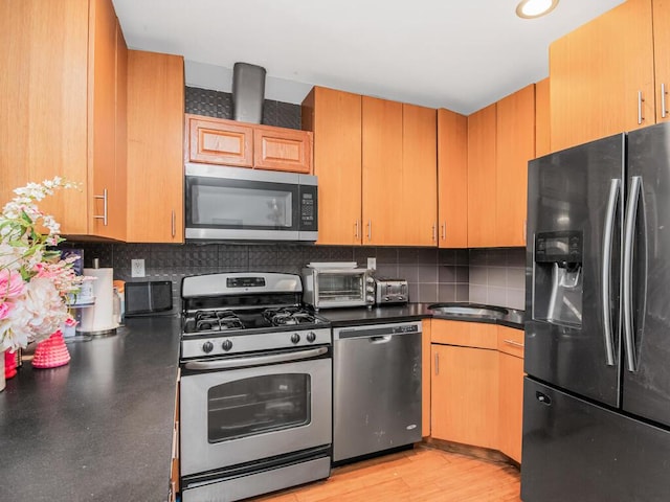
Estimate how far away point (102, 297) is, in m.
1.659
